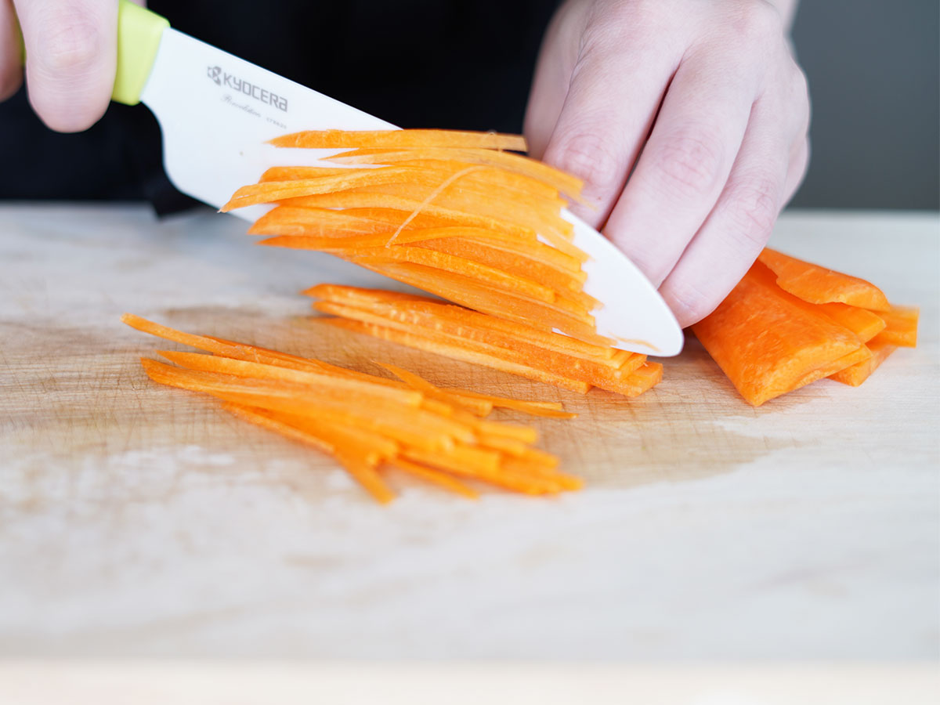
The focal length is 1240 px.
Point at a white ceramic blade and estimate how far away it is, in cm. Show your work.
Pixel: (272, 104)
Endpoints: (149, 78), (678, 330)
Apparent span = √((678 − 149)² + (330 − 78)²) = 586 px
Actual span ≈ 14.0 cm
Depth = focal length × actual span ÷ apparent span = 1240 × 14.0 ÷ 586 = 29.6 cm
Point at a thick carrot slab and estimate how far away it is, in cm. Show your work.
Pixel: (771, 338)
Endpoints: (696, 323), (856, 361)
Apparent span = √((856 − 696)² + (361 − 323)²) = 164 px
Actual span ≈ 3.6 cm
Depth = focal length × actual span ÷ apparent span = 1240 × 3.6 ÷ 164 = 27.2 cm
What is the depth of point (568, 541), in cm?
23.1
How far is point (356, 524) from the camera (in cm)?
23.4
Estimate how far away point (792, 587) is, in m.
0.223
